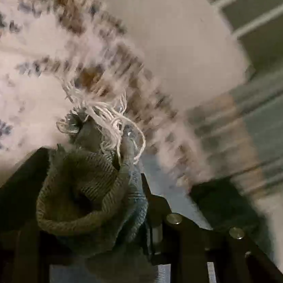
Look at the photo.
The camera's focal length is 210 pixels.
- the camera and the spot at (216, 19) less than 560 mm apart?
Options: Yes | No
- No
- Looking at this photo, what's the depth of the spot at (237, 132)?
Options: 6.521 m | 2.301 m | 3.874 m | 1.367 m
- 1.367 m
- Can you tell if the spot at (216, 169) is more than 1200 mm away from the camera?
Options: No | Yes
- Yes
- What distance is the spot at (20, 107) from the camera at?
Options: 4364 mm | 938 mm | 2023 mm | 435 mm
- 435 mm
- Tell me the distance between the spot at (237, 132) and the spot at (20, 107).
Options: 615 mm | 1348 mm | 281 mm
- 1348 mm
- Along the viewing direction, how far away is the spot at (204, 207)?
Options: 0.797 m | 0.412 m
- 0.797 m
